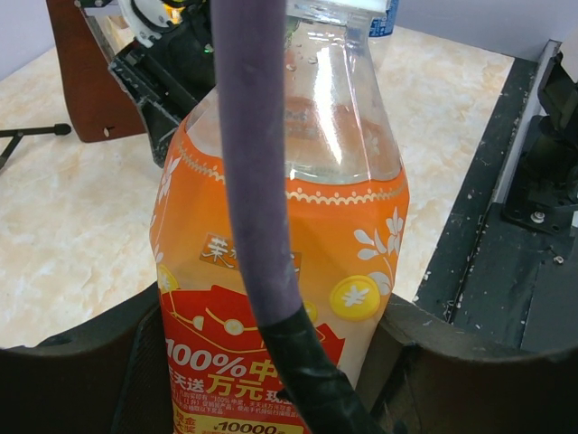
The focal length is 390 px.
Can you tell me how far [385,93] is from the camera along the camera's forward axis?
597mm

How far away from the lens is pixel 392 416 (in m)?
0.080

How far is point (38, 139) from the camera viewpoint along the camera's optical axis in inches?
20.80

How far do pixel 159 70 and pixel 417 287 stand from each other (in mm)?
326

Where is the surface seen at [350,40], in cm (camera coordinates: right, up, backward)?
(1.5, 4.2, -9.4)

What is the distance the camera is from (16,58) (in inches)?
24.32

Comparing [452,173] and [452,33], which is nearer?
[452,173]

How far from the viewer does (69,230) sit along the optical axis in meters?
0.443

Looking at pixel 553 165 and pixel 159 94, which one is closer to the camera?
pixel 159 94

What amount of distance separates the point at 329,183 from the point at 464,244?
1.366 feet

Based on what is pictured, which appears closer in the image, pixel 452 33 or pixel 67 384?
pixel 67 384

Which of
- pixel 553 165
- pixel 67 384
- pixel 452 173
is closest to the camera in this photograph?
pixel 67 384

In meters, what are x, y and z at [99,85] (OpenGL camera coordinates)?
(-0.236, 0.164, -0.470)

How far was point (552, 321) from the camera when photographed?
1.276 ft

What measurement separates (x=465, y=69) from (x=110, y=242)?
589mm

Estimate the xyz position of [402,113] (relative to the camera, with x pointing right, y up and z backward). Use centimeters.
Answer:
(16.1, 14.8, -57.0)

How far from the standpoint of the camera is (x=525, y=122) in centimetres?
56.1

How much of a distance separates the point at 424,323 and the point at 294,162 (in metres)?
0.047

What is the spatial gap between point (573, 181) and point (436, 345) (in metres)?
0.500

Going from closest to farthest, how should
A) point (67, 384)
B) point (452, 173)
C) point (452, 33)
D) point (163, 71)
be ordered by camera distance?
1. point (67, 384)
2. point (163, 71)
3. point (452, 173)
4. point (452, 33)

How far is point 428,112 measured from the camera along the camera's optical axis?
0.573m

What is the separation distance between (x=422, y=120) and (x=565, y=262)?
0.824ft

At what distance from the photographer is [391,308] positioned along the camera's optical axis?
10.1 centimetres
